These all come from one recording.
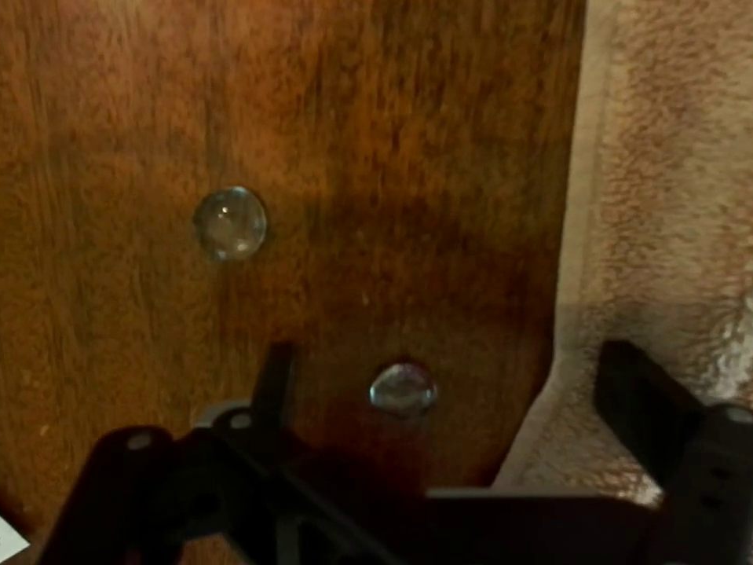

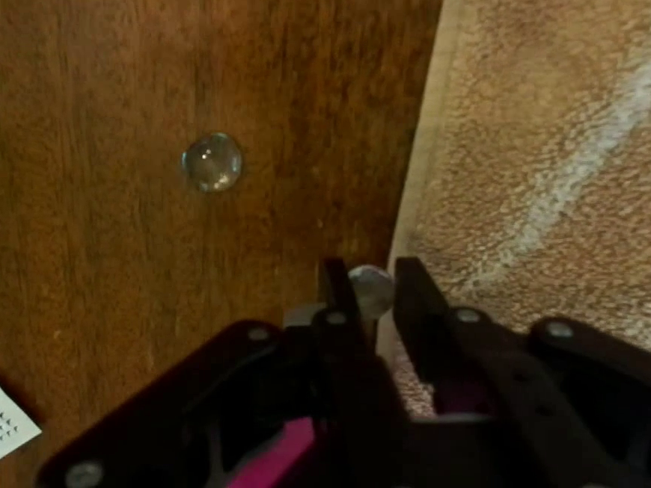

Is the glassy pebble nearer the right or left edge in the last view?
left
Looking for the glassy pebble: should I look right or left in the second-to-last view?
left
